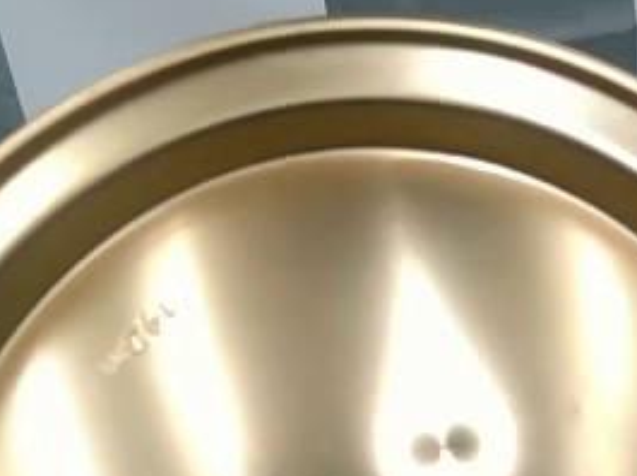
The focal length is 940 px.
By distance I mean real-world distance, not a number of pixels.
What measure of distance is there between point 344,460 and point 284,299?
0.030 meters

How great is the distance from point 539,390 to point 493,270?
22 millimetres

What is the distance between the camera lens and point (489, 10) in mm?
471

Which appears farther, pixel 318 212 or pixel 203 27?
pixel 203 27

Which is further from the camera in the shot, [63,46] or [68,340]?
[63,46]

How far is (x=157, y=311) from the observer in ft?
0.547

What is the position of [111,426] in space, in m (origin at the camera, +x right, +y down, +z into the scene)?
(-0.035, 0.032, 0.164)

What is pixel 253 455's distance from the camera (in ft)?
0.514

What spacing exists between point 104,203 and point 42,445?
0.043 metres

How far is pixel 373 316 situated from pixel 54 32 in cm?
35.6

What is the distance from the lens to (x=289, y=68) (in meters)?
0.168

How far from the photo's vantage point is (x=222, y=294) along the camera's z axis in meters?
0.166

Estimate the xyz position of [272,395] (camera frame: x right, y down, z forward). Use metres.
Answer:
(-0.007, 0.027, 0.160)

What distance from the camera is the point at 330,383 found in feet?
0.523

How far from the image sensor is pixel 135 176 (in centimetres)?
16.7

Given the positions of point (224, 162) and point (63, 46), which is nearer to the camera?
point (224, 162)

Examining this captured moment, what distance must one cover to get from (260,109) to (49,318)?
5.1 cm

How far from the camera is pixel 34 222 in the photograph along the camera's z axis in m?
0.165

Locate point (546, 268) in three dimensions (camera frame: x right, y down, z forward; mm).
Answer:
(40, 5, 160)

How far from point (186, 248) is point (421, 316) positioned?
4.3cm

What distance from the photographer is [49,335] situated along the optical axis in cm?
16.8
